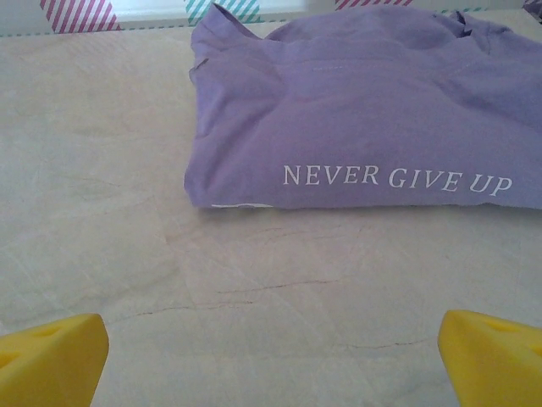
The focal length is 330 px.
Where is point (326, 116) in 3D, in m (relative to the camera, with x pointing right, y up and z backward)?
(0.032, 0.047, -0.177)

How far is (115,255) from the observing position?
0.190 metres

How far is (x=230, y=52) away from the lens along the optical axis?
0.220 meters

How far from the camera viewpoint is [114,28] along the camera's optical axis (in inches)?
16.08

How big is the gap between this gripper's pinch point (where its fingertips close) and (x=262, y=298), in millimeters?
77

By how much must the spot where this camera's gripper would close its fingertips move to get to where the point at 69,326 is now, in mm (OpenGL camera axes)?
(-51, 5, 11)

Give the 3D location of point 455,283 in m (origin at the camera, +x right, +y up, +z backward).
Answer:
(0.095, -0.040, -0.167)

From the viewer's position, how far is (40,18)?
15.87 inches

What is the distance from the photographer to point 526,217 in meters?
0.189

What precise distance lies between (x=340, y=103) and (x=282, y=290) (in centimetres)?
10.3

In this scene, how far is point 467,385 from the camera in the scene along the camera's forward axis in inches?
3.22

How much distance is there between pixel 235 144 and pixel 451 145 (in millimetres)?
115

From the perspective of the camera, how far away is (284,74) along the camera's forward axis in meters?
0.201

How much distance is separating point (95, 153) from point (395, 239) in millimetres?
219

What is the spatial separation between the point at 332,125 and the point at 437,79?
0.078 metres

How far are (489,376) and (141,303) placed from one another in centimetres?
15.1

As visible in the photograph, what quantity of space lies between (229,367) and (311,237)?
0.261 feet

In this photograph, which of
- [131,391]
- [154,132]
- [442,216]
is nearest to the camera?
[131,391]

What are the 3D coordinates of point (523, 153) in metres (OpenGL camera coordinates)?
(0.135, 0.027, -0.174)

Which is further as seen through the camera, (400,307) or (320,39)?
(320,39)

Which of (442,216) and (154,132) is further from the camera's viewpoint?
(154,132)

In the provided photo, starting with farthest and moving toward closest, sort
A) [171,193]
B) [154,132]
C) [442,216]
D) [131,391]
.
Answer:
[154,132]
[171,193]
[442,216]
[131,391]

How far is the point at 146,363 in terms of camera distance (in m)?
0.152

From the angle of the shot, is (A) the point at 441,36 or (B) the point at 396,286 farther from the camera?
(A) the point at 441,36

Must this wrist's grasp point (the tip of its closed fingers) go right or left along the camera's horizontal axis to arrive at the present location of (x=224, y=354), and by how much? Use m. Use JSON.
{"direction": "left", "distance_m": 0.021}

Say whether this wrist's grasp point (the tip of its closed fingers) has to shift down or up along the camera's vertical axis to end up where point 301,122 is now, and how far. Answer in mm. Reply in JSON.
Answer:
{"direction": "up", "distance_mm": 79}

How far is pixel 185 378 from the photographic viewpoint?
14.7 centimetres
